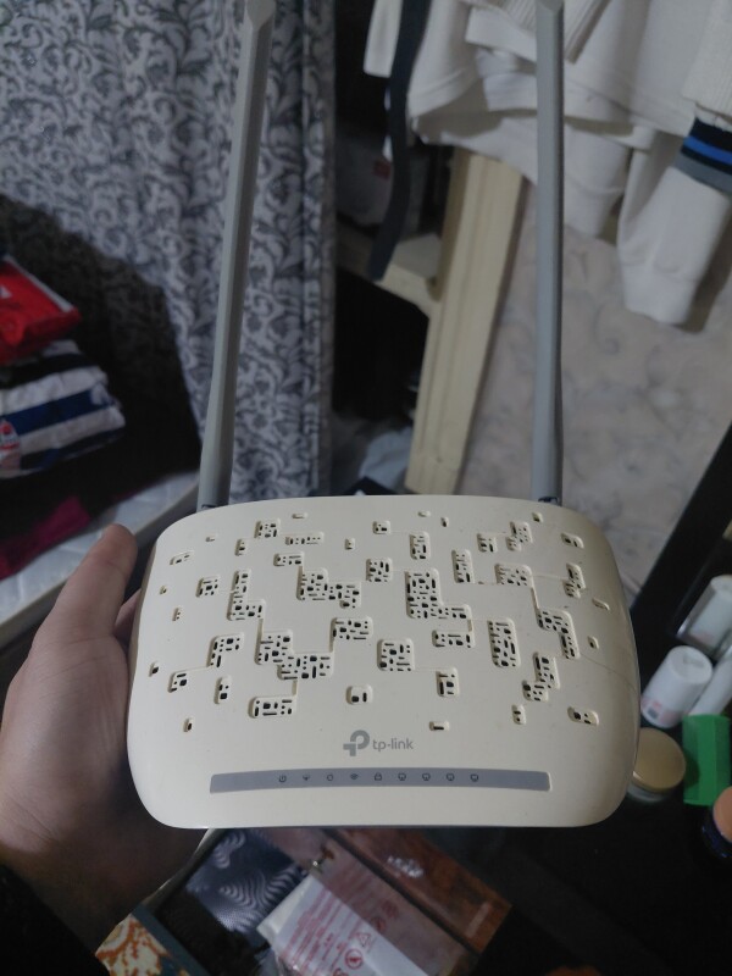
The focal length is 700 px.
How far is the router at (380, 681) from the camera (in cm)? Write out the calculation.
Opposite edges: (129, 661), (638, 661)
Actual size ≈ 20.3 cm
Apparent size = 638 − 129 = 509 px
Depth = focal length × actual size / apparent size = 700 × 20.3 / 509 = 27.9 cm
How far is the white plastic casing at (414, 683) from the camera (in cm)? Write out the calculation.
Opposite edges: (131, 667), (639, 670)
Actual size ≈ 20.3 cm
Apparent size = √((639 − 131)² + (670 − 667)²) = 508 px
Depth = focal length × actual size / apparent size = 700 × 20.3 / 508 = 28.0 cm
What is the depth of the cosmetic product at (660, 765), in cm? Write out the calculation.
Opposite edges: (660, 730), (646, 802)
Actual size ≈ 6.9 cm
Apparent size = √((660 − 646)² + (802 − 730)²) = 73 px
Depth = focal length × actual size / apparent size = 700 × 6.9 / 73 = 66.2 cm
